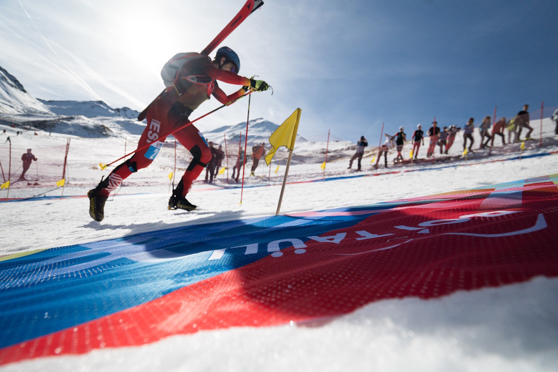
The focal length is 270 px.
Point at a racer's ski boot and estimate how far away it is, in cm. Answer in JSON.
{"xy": [97, 201], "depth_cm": 189.7}
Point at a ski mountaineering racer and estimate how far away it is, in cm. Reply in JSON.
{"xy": [176, 116], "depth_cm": 193.4}
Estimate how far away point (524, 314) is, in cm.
61.1
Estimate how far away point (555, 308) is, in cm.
61.0
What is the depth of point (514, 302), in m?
0.62
